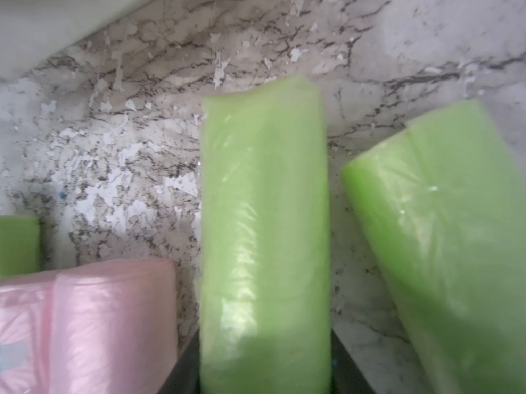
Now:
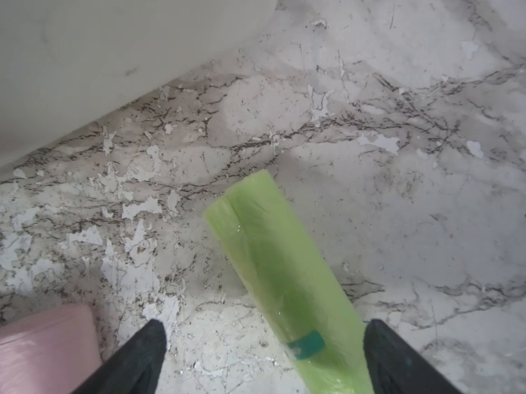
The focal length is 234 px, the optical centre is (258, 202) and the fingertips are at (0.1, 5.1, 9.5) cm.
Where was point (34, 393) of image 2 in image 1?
[100, 357]
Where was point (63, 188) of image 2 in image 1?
[167, 124]
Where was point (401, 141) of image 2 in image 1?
out of view
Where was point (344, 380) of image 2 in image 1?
out of view
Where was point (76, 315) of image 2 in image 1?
[158, 272]
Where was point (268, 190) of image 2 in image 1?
[484, 134]
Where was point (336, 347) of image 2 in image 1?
out of view
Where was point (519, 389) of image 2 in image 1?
out of view
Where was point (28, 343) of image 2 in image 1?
[103, 293]
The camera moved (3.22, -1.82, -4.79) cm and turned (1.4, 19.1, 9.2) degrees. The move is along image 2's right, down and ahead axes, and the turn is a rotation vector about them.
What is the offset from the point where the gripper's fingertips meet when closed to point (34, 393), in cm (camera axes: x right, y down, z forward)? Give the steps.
In image 1: (100, 357)
Lens distortion: small
Corrected for the turn = (100, 357) rotated by (-1.4, -19.1, -9.2) degrees = (-15, 462)
Parallax in y = 462 - 393 = 69 px
Pixels from centre = 462 - 202 = 260 px
Depth = (focal length * move down - pixels from centre * move ahead) / parallax = (234 * (-1.82) - 260 * (-4.79)) / 69 = (-425.88 - (-1245.4)) / 69 = 819.52 / 69 = 11.9 cm
Right of the camera ~ -11.4 cm
Down from the camera ~ 9.1 cm
Offset = (right, down, depth) - fingertips = (-11.4, 9.1, 11.9) - (0.1, 5.1, 9.5) = (-11.5, 4.0, 2.4) cm
Between the fingers? no
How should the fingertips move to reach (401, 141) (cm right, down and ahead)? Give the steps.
In image 1: out of view, so can't triangulate
Estimated depth ~ 18.2 cm
Right of the camera ~ 11.1 cm
Down from the camera ~ -4.5 cm
Offset = (right, down, depth) - fingertips = (11.1, -4.5, 18.2) - (0.1, 5.1, 9.5) = (11.0, -9.6, 8.7) cm
Between the fingers? no
